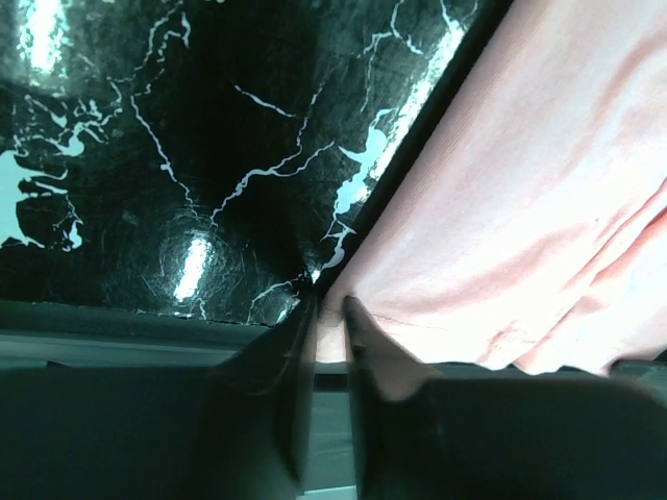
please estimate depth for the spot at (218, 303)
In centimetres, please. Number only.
13.9
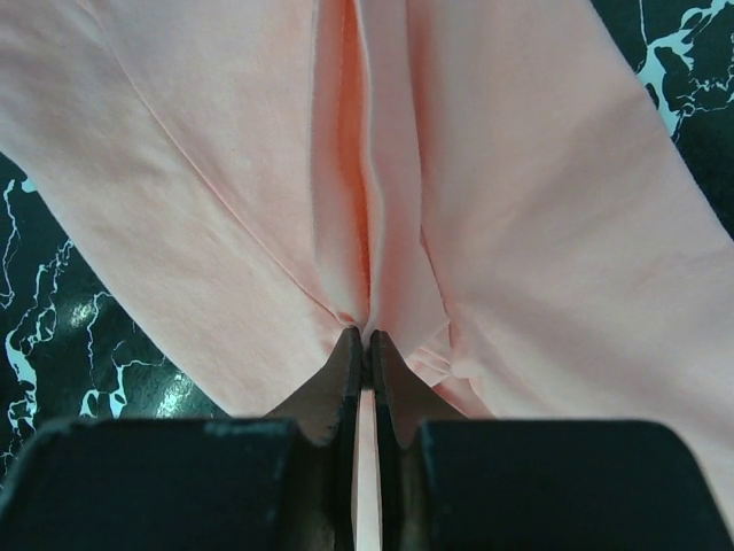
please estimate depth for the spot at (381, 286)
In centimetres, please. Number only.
16.2
